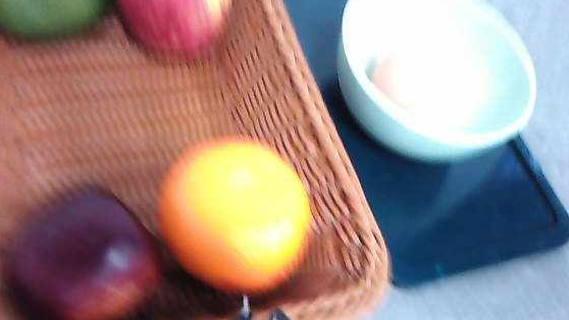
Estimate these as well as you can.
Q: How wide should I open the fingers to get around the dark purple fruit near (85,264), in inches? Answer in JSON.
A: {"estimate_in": 2.4}
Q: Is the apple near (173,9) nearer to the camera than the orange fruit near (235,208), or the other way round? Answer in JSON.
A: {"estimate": "orange fruit"}
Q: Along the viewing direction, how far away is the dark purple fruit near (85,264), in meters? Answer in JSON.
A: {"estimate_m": 0.194}
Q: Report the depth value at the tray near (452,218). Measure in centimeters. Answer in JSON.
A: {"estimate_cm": 32.7}
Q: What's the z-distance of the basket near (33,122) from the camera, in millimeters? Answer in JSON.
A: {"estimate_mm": 279}
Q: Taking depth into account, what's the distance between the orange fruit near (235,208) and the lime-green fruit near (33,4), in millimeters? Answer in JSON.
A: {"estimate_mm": 171}
